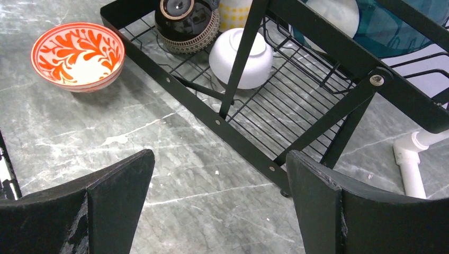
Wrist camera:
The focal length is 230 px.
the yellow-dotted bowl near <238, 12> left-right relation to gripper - right
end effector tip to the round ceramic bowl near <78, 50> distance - 33.1 cm
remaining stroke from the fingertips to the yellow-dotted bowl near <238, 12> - 33.5 cm
